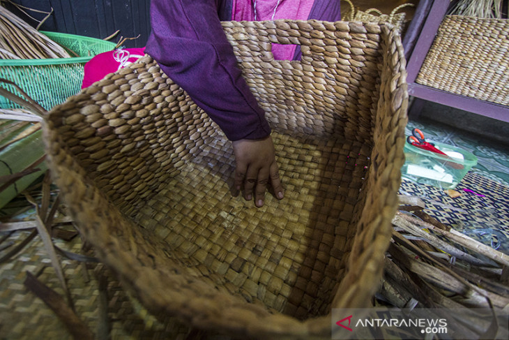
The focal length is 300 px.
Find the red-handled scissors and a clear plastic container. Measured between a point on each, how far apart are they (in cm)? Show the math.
Red-handled scissors: at (428, 146), depth ≈ 86.0 cm
Clear plastic container: at (437, 165), depth ≈ 85.3 cm
Offset across the image ≈ 5.7 cm
Depth offset = 86.0 − 85.3 = 0.7 cm
Straight-line distance = √(offset across the image² + depth offset²) = √(5.7² + 0.7²) = 5.7 cm
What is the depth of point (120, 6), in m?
1.185
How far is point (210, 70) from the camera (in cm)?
48.0
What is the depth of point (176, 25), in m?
0.495
